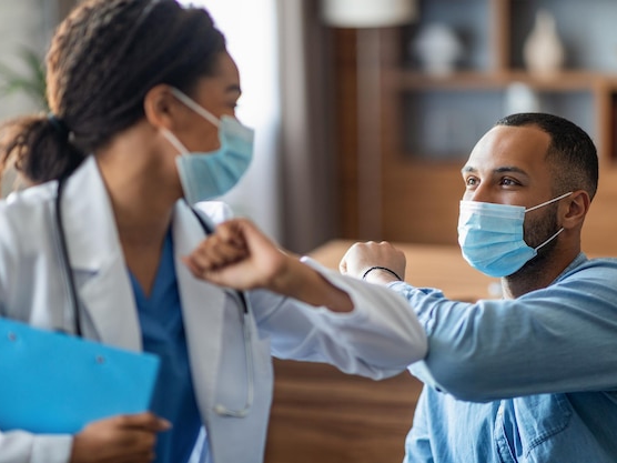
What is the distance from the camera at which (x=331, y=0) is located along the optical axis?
494 centimetres

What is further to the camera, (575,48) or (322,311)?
(575,48)

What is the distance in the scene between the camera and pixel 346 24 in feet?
16.1

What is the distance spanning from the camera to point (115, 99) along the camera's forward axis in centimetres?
132

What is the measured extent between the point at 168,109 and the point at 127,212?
0.14 meters

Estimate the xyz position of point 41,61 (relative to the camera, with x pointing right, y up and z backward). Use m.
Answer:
(-0.85, 0.54, -3.54)

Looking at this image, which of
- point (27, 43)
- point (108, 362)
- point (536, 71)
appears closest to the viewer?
point (108, 362)

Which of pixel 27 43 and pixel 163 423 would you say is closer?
pixel 163 423

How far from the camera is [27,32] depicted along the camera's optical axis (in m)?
3.62

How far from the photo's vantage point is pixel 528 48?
5255 mm

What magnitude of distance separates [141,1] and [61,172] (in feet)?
0.78

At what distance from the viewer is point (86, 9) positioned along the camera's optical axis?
4.44 ft

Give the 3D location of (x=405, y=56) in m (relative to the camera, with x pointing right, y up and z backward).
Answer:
(0.49, 0.89, -5.64)

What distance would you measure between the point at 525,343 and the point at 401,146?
424 cm

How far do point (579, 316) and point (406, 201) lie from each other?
388 centimetres

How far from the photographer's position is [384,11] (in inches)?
192

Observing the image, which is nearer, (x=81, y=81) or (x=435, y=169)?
(x=81, y=81)

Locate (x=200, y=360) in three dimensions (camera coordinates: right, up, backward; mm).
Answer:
(-136, -162, -1392)

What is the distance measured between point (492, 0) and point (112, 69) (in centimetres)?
410

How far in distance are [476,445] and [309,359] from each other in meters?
0.37

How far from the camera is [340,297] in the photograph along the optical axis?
1.41 metres

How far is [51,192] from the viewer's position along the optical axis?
4.46 feet

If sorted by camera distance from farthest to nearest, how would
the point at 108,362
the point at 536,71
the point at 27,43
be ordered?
1. the point at 536,71
2. the point at 27,43
3. the point at 108,362
